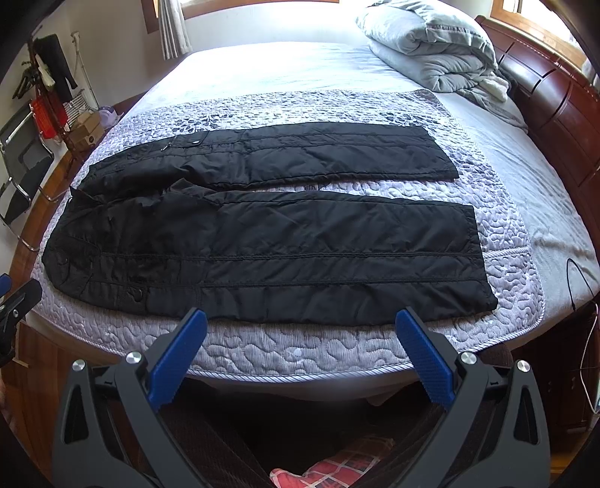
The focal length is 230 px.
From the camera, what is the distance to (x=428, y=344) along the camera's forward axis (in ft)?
0.279

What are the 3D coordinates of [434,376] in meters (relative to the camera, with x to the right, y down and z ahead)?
(0.056, 0.055, 0.075)

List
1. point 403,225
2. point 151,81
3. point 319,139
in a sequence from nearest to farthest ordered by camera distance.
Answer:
1. point 403,225
2. point 319,139
3. point 151,81

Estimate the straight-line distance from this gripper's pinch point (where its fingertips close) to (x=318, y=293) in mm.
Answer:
163

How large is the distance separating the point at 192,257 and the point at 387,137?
1.517ft

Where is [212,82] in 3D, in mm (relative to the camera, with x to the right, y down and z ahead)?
(-385, -708, 747)

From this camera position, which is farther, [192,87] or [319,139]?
[192,87]

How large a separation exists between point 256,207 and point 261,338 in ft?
0.632

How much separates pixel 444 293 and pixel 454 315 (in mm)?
37

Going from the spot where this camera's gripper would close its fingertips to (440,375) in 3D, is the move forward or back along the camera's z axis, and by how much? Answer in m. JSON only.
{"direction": "back", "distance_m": 0.059}

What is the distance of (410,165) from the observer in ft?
1.350

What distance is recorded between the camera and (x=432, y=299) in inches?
11.35

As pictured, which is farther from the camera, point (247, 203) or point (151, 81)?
point (151, 81)

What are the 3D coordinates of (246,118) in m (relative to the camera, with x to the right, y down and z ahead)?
(-0.156, -0.359, 0.557)

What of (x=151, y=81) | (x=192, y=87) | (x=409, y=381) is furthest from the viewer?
(x=151, y=81)

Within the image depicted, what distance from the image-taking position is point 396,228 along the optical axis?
13.20 inches

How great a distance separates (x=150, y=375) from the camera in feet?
0.205

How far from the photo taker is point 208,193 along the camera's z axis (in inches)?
14.14

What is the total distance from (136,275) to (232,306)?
162mm

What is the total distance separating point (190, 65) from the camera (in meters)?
0.914

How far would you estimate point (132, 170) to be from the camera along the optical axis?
0.371 meters

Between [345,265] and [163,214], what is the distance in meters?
0.294

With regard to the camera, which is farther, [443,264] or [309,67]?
[309,67]

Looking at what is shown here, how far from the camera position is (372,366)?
254mm

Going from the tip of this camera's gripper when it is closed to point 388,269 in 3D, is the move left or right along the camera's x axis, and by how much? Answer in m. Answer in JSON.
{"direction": "right", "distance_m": 0.119}

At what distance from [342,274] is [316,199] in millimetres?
130

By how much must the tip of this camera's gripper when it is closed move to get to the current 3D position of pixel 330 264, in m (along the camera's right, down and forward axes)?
(0.037, -0.014, 0.178)
